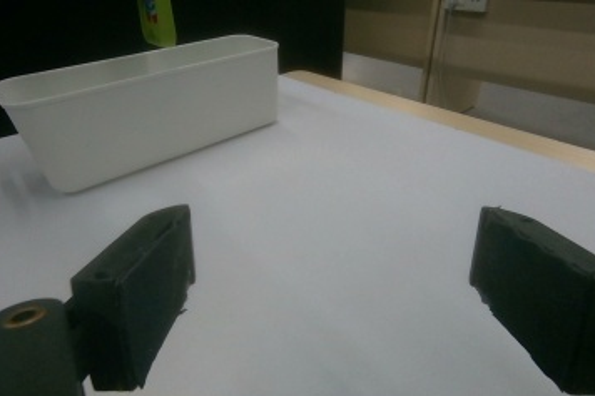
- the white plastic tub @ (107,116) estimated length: 25.6 centimetres.
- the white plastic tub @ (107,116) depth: 33.2 centimetres.
